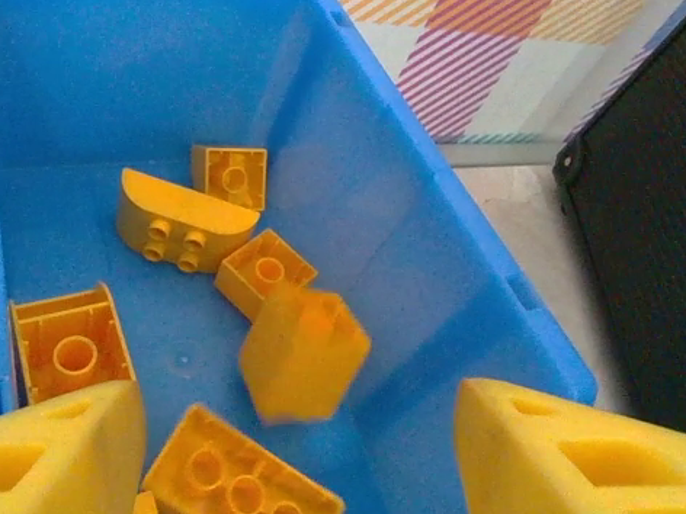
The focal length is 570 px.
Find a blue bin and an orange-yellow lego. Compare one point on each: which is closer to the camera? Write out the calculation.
Blue bin: pixel (90, 63), depth ≈ 23.7 cm
Orange-yellow lego: pixel (307, 346), depth ≈ 20.3 cm
Compare the depths: 20.3 < 23.7
Closer: orange-yellow lego
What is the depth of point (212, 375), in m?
0.24
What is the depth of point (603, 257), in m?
0.33
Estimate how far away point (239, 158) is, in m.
0.29
